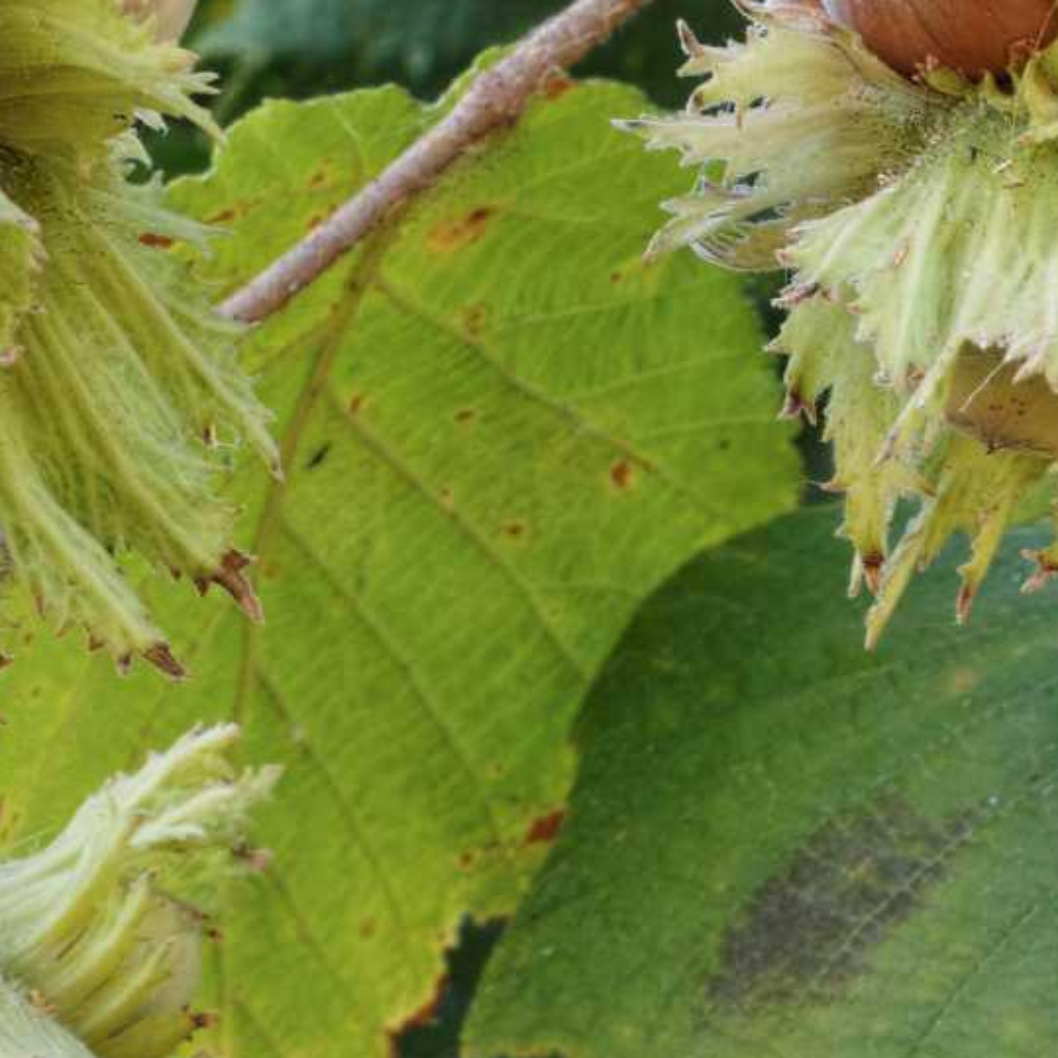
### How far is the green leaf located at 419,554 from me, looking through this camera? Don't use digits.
Thirty-two centimetres.

